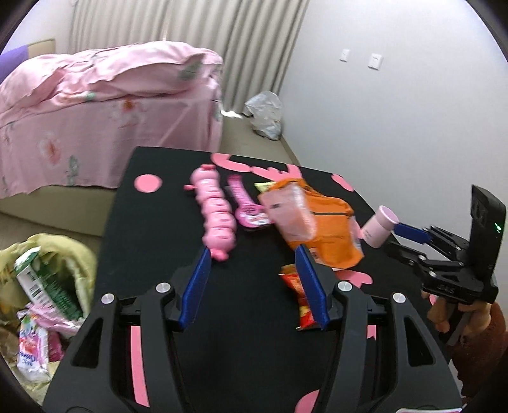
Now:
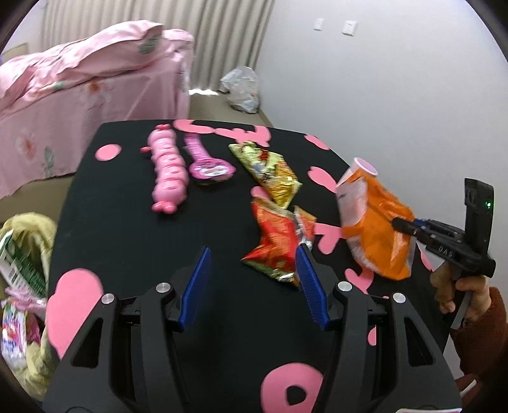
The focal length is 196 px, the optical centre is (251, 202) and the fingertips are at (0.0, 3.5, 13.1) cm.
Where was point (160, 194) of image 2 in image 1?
[211, 241]
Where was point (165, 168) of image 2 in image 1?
[214, 214]
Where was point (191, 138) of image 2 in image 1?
[234, 180]
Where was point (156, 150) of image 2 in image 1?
[201, 190]
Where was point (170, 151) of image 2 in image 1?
[217, 195]
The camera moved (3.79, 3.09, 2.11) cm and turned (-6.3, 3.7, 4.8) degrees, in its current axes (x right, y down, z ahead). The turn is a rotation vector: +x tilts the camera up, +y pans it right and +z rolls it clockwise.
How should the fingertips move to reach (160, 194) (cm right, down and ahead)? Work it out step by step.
Same point in image 1: (211, 241)
Lens distortion: too large to triangulate
Depth: about 17.3 cm
Right of the camera: about -8.7 cm
Down from the camera: about -0.8 cm
Offset = (right, down, depth) - fingertips = (-8.7, -0.8, 17.3) - (0.0, 3.5, 13.1) = (-8.7, -4.3, 4.2) cm
Between the fingers? no
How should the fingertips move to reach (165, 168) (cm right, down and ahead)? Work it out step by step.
Same point in image 1: (214, 214)
Lens distortion: too large to triangulate
Depth: about 19.3 cm
Right of the camera: about -9.2 cm
Down from the camera: about -3.6 cm
Offset = (right, down, depth) - fingertips = (-9.2, -3.6, 19.3) - (0.0, 3.5, 13.1) = (-9.2, -7.1, 6.2) cm
Between the fingers? no
